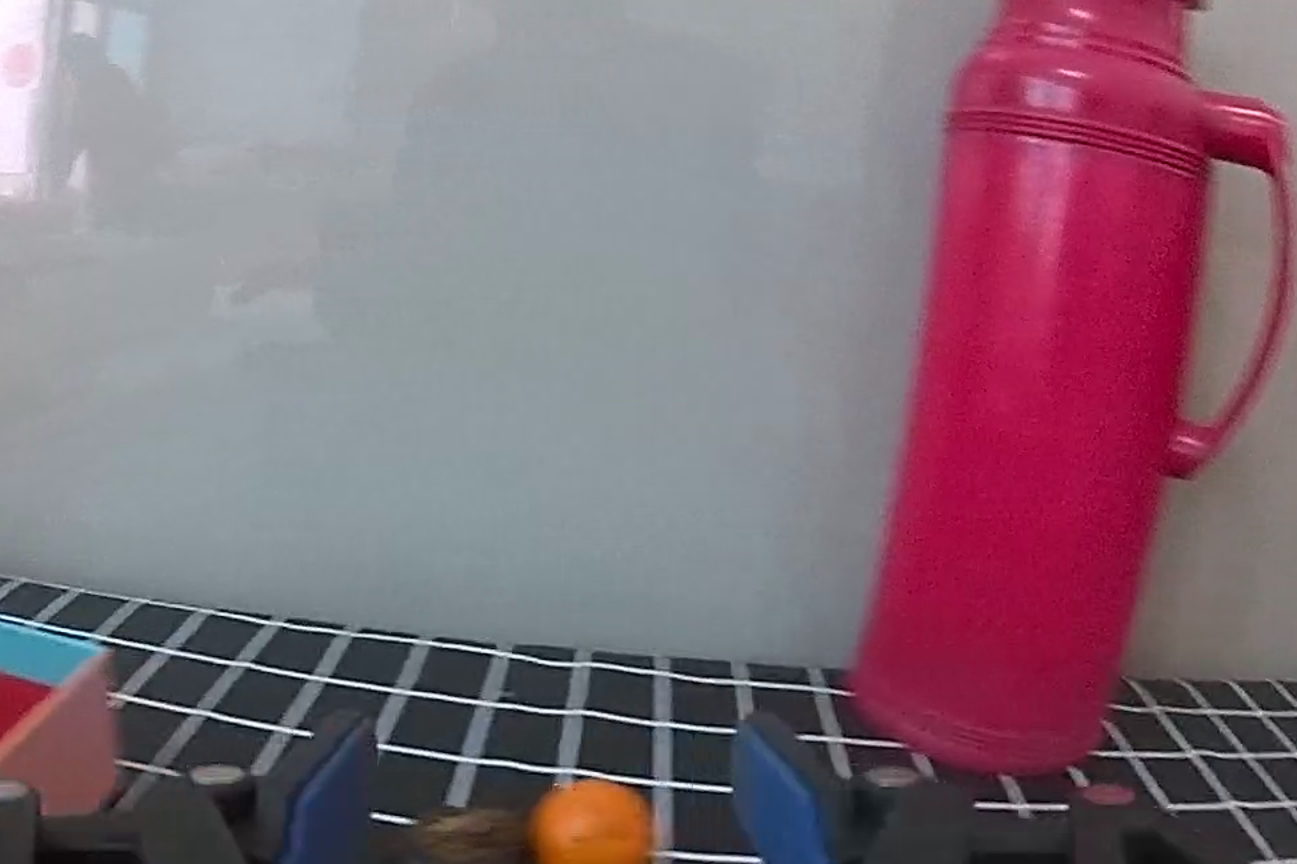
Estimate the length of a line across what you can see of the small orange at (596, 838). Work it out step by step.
True span ≈ 3.9 cm
Edge pixels: (531, 838), (653, 838)
Span in the image = 653 - 531 = 122 px
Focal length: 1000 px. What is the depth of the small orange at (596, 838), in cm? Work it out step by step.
Distance from the camera = focal length × true span / span in the image = 1000 × 3.9 / 122 = 32.0 cm
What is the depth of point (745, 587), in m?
0.503
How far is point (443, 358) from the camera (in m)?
0.484
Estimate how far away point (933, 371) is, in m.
0.404
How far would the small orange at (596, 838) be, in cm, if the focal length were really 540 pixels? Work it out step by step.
Distance from the camera = focal length × true span / span in the image = 540 × 3.9 / 122 = 17.3 cm
